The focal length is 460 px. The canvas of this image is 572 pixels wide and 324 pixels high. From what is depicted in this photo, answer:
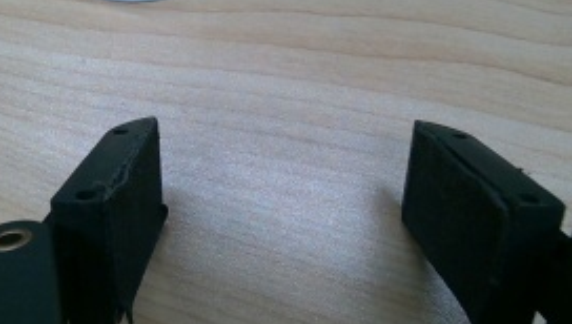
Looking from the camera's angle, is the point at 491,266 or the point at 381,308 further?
the point at 381,308

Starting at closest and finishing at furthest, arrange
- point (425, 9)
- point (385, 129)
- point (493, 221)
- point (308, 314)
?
point (493, 221), point (308, 314), point (385, 129), point (425, 9)

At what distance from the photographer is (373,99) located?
0.124m

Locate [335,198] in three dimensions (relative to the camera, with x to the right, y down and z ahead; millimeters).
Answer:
(11, 9, 110)

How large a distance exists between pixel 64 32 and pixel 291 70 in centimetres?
6.7

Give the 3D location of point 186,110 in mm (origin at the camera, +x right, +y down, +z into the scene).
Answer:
(-26, -14, 118)

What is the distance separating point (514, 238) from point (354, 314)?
42mm

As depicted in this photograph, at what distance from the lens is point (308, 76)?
0.126 metres

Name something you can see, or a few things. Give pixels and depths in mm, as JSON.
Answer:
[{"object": "wooden table", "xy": [392, 13], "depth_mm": 139}]

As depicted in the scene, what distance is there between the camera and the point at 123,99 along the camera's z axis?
118 millimetres

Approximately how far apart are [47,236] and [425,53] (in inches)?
4.34

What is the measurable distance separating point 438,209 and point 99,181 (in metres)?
0.057

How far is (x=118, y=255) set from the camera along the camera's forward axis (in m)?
0.067

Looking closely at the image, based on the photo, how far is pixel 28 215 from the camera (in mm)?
102

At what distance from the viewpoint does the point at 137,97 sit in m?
0.119

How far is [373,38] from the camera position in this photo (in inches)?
5.27

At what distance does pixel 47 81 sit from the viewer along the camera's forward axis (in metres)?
0.119

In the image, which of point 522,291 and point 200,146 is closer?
point 522,291
